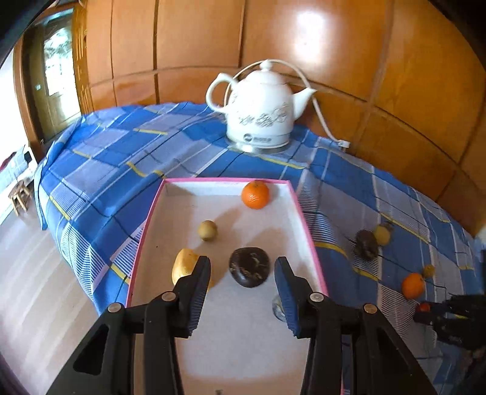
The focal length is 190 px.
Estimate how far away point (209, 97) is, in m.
0.360
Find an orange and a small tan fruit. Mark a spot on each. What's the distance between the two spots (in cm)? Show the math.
Orange: at (255, 194), depth ≈ 24.8 cm
Small tan fruit: at (208, 229), depth ≈ 21.6 cm
Difference across the image ≈ 7.3 cm
Depth difference = 24.8 - 21.6 = 3.2 cm
Total distance = √(difference across the image² + depth difference²) = √(7.3² + 3.2²) = 8.0 cm
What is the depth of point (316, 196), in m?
0.282
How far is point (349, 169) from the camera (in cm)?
38.6
